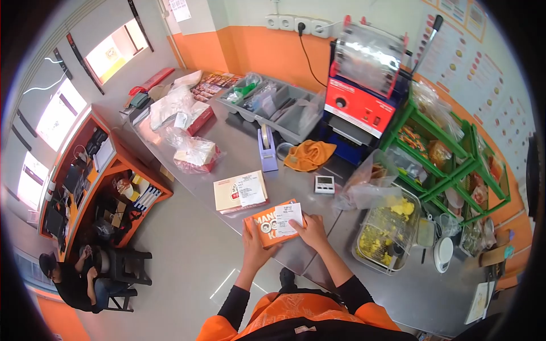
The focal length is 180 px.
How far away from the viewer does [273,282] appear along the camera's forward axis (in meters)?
1.212

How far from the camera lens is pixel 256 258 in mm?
445

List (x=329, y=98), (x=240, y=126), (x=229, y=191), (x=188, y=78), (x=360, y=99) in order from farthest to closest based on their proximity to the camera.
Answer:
(x=188, y=78)
(x=240, y=126)
(x=229, y=191)
(x=329, y=98)
(x=360, y=99)

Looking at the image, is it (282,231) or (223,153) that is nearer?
(282,231)

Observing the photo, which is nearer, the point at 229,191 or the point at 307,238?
the point at 307,238

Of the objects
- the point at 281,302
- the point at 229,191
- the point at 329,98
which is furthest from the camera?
the point at 229,191

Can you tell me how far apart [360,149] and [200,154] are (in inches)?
26.01

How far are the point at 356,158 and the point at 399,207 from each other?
262mm

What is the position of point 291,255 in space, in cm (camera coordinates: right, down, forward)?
(10.4, 43.7, 89.9)

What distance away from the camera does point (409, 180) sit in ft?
1.752

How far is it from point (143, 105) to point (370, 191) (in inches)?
63.84

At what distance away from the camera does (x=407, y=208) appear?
0.492m

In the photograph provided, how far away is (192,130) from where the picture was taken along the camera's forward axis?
786mm

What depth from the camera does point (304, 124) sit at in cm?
69.1

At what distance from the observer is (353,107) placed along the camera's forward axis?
43.5 centimetres

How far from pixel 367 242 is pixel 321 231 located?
7.46 inches

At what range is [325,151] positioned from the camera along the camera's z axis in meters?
0.636

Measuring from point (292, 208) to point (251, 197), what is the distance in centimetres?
13.4

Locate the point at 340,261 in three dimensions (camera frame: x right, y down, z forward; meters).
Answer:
(0.178, 0.224, 0.404)

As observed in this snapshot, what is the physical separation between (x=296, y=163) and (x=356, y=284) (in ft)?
1.549

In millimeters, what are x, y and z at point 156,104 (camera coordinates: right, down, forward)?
(-813, -509, 956)

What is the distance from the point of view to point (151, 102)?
1096mm
